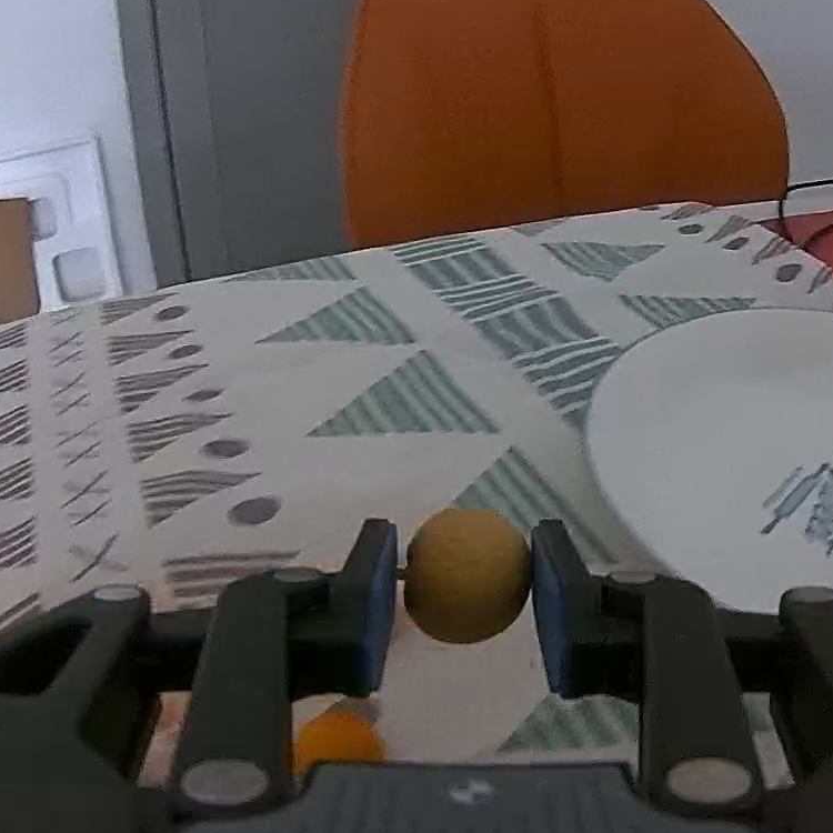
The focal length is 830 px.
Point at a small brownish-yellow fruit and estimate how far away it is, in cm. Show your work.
Position in the image: (467, 582)
Edge pixels: (467, 510), (467, 643)
Size in the image = 643 - 510 = 133 px
Physical size ≈ 2.2 cm
Distance from the camera = focal length * physical size / size in the image = 830 * 2.2 / 133 = 13.7 cm
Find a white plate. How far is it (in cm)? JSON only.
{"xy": [751, 452], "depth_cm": 32.1}
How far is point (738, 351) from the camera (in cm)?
35.0
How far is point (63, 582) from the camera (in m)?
0.26
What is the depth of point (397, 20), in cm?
68.6
